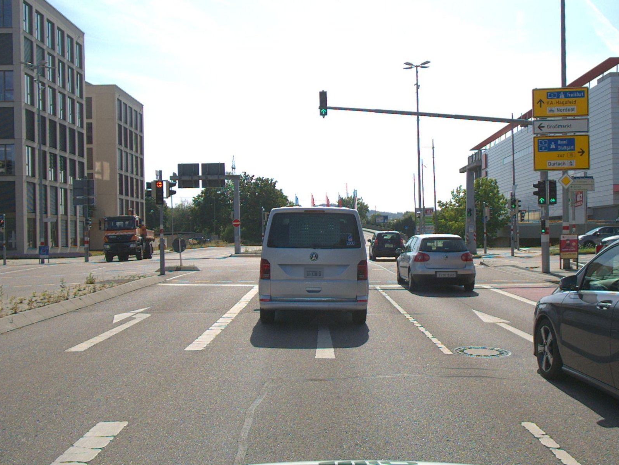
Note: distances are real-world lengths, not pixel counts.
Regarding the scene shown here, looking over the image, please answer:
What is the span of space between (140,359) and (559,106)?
1908 centimetres

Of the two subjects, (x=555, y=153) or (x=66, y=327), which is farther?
(x=555, y=153)

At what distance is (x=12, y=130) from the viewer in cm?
6411

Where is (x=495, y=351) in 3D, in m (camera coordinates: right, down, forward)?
(2.45, 1.49, 8.16)

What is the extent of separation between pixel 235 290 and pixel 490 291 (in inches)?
264

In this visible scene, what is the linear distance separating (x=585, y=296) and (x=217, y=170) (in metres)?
44.3

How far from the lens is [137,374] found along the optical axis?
22.7 feet

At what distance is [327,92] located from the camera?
72.9ft

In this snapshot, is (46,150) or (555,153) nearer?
(555,153)

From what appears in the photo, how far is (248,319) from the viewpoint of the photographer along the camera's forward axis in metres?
11.2

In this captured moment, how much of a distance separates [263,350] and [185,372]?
1.57m

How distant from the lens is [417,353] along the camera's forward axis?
799 centimetres

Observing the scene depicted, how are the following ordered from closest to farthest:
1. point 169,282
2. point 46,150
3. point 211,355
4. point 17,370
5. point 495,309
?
point 17,370
point 211,355
point 495,309
point 169,282
point 46,150

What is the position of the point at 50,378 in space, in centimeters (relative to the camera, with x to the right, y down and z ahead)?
(-271, 146, 668)

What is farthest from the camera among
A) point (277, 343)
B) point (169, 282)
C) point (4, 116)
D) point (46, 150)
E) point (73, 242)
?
point (73, 242)

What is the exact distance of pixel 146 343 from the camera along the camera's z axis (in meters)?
8.75

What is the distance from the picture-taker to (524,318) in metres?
11.4

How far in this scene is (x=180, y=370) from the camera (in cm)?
702

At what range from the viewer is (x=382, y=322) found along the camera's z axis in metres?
10.8

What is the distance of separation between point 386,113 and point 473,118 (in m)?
3.16

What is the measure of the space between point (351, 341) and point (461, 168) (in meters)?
38.8

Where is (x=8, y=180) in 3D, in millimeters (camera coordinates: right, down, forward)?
(-29980, -4928, 63560)

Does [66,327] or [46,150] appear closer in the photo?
[66,327]
